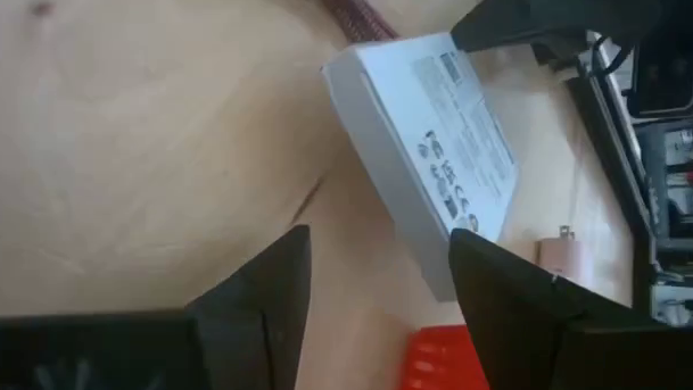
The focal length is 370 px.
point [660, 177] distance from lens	281.8 cm.
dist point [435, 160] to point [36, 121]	10.6 cm.
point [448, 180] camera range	12.4 cm.
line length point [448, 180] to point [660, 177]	360.1 cm.
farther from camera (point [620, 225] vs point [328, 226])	Point [620, 225].
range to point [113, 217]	9.1 cm.
